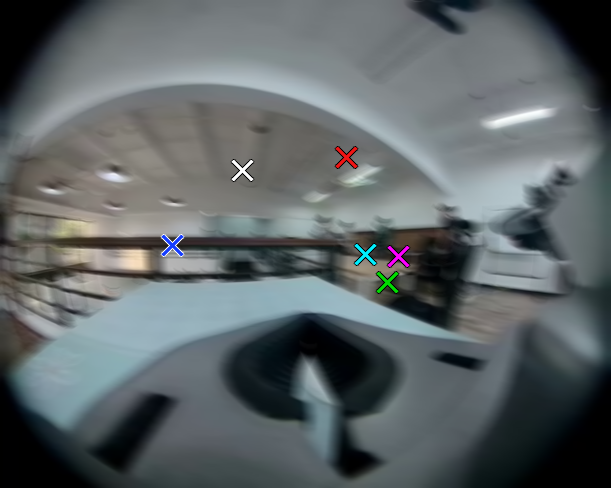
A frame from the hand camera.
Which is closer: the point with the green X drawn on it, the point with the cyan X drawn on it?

The point with the green X drawn on it

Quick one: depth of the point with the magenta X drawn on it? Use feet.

13.2 feet

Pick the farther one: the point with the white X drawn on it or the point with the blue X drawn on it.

The point with the white X drawn on it

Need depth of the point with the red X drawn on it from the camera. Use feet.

12.6 feet

